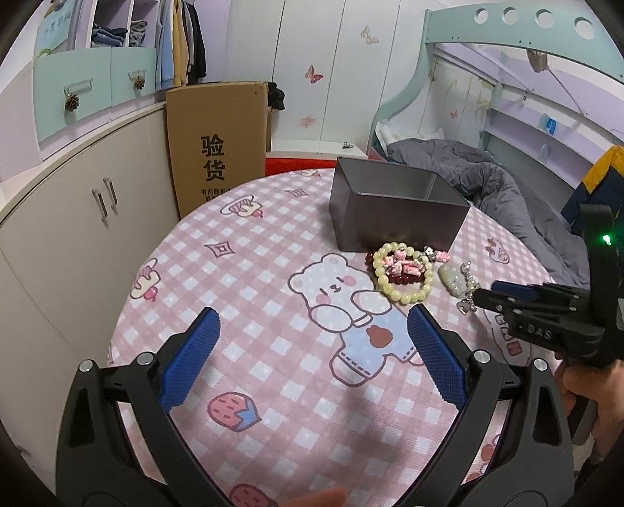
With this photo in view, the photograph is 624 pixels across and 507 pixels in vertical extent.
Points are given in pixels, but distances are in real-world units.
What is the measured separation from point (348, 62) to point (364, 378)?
1.78 m

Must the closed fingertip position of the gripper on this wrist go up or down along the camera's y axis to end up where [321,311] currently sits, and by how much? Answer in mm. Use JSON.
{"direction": "down", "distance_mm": 21}

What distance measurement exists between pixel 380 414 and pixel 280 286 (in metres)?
0.13

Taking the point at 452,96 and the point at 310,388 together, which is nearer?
the point at 310,388

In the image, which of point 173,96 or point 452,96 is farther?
point 452,96

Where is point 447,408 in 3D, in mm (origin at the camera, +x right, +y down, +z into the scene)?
(96, 121, 122)

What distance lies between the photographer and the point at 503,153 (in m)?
1.56

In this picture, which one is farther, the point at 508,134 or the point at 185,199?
the point at 508,134

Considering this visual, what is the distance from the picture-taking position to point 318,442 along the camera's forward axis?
10.6cm

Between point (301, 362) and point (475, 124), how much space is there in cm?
242.4

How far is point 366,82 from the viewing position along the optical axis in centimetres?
142.8

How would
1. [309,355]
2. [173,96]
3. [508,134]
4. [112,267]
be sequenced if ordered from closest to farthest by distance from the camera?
[309,355], [112,267], [173,96], [508,134]

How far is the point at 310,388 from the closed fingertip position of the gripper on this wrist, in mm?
61

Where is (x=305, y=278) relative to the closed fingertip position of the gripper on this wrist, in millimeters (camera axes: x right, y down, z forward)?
(-7, -2, 82)

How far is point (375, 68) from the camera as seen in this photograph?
135.9 cm

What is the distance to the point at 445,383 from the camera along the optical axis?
6.7cm

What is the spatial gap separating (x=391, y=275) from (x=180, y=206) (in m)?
1.16

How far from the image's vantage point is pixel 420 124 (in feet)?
5.42

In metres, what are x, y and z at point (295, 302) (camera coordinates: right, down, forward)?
(-0.015, 0.050, 0.190)

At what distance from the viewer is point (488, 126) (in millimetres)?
1631

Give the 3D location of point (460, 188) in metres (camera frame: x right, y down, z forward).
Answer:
(0.810, -0.286, 1.137)

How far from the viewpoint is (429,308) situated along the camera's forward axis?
7.73 inches

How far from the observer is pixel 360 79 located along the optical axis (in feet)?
4.63

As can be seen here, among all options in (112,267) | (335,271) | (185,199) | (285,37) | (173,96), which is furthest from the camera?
(285,37)

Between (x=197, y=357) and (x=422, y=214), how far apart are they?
0.22 meters

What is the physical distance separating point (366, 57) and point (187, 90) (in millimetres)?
1244

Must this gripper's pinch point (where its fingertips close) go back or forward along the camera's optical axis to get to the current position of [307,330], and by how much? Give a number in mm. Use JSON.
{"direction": "forward", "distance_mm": 40}
